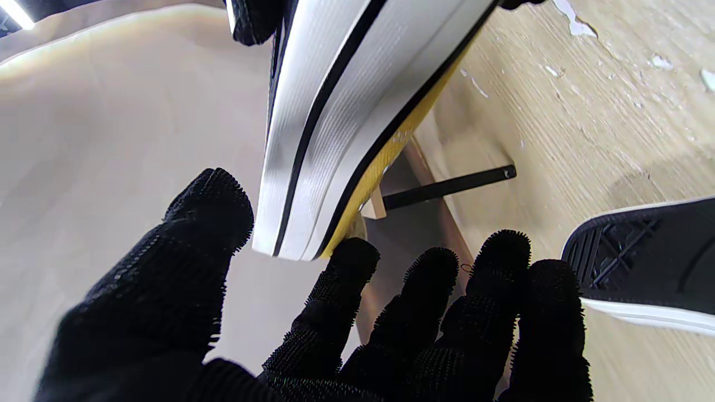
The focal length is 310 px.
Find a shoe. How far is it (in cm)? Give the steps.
Location: (639, 252)
Opposite edges: (638, 207), (638, 323)
Apparent span = 323 - 207 = 116 px
Actual span ≈ 6.1 cm
Depth = focal length · actual span / apparent span = 310 · 6.1 / 116 = 16.3 cm
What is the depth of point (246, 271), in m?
0.498
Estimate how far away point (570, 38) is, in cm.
22.6
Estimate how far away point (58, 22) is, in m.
0.625
